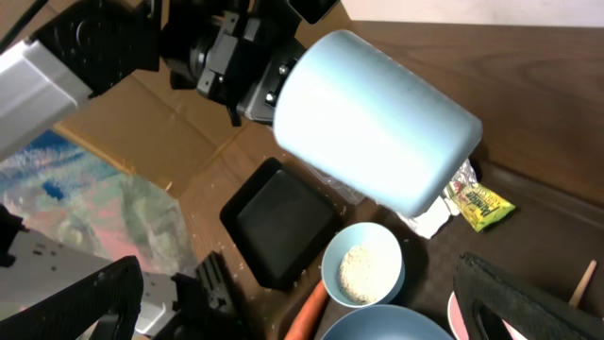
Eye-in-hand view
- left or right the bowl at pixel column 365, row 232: right
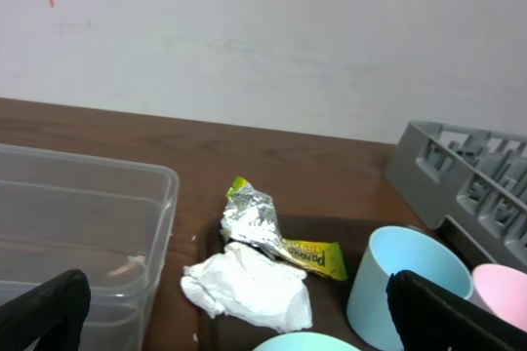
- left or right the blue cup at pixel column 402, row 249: right
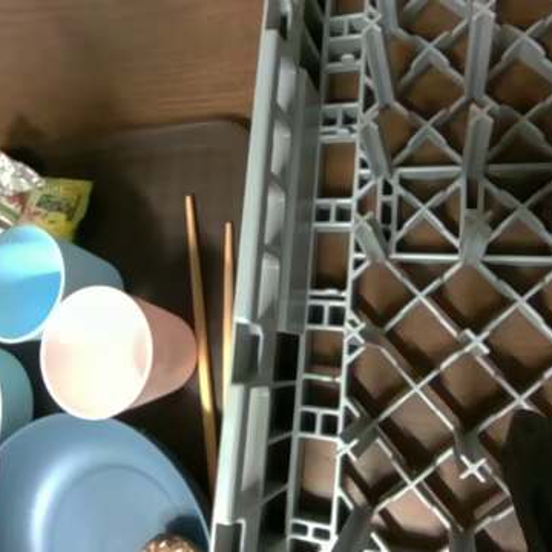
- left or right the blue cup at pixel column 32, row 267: left
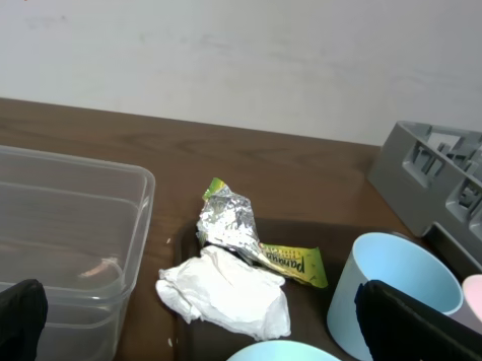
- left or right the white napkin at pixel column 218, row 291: right
